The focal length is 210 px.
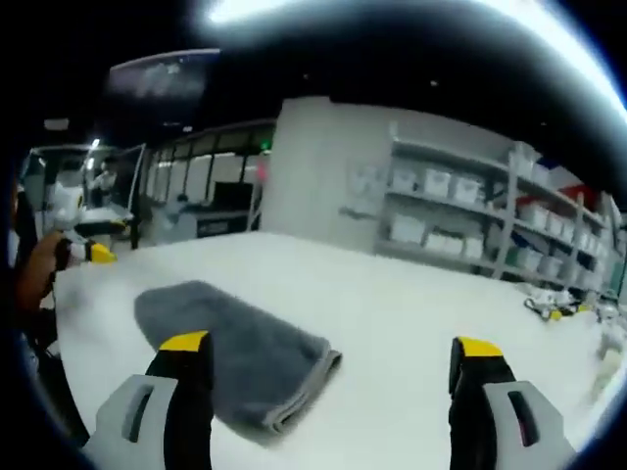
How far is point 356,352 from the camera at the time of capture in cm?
30.2

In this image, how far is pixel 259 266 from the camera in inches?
25.12

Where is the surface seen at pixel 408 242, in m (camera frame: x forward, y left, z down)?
(2.267, -0.932, -0.027)

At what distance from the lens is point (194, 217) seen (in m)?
1.946

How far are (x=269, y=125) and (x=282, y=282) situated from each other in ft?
12.450

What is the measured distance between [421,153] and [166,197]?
5913 mm

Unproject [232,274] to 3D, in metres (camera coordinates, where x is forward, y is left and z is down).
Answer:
(0.538, 0.265, 0.084)

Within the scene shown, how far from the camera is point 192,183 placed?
13.166ft

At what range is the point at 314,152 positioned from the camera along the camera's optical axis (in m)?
2.725

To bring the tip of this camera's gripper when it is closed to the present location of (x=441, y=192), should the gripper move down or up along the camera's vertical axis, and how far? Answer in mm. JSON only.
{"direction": "up", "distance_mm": 589}

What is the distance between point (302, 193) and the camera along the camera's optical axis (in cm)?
284.5

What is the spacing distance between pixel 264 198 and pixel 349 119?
5.581ft

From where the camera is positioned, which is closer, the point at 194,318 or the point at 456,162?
the point at 194,318

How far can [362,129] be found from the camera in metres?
2.593

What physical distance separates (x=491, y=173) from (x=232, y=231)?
3474 mm

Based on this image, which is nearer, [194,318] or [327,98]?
[194,318]

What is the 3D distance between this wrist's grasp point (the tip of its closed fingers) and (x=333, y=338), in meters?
0.237

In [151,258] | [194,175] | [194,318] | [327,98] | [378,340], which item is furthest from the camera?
[194,175]

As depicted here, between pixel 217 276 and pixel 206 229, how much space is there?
2.014 metres

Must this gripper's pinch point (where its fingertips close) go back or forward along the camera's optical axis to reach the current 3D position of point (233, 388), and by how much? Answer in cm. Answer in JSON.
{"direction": "forward", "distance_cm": 4.0}

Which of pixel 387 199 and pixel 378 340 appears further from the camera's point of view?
pixel 387 199

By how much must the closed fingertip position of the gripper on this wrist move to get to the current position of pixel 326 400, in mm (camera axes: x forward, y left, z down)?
(71, 12, 133)

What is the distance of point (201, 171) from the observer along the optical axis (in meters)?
3.919

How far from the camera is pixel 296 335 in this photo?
0.289 metres

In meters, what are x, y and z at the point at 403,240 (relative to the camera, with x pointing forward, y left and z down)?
(2.302, -0.884, -0.050)

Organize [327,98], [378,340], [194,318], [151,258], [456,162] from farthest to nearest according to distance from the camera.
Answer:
[327,98] → [456,162] → [151,258] → [378,340] → [194,318]

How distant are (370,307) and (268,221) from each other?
2689 millimetres
